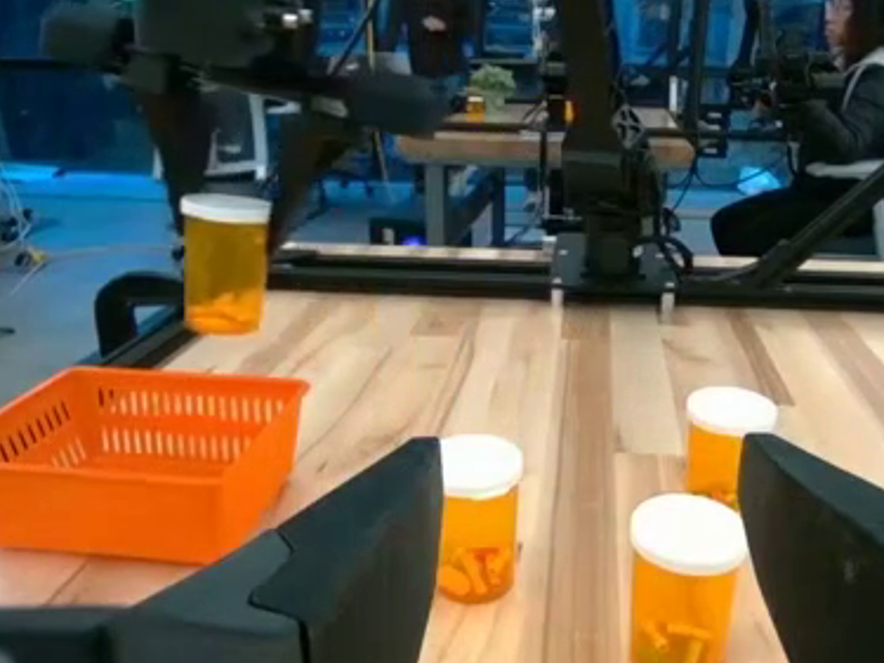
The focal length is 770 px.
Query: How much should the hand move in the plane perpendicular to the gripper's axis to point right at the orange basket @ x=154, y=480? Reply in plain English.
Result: The offset is 18.5 centimetres to the left and 12.6 centimetres down.
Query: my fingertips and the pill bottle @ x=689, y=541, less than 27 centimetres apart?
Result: yes
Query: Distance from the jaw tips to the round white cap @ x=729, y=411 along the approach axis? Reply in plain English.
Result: The round white cap @ x=729, y=411: 25.4 centimetres.
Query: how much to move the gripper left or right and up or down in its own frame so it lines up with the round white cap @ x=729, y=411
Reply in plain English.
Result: The in-plane displacement from the gripper axis to the round white cap @ x=729, y=411 amounts to 9.0 centimetres to the right and 11.1 centimetres down.
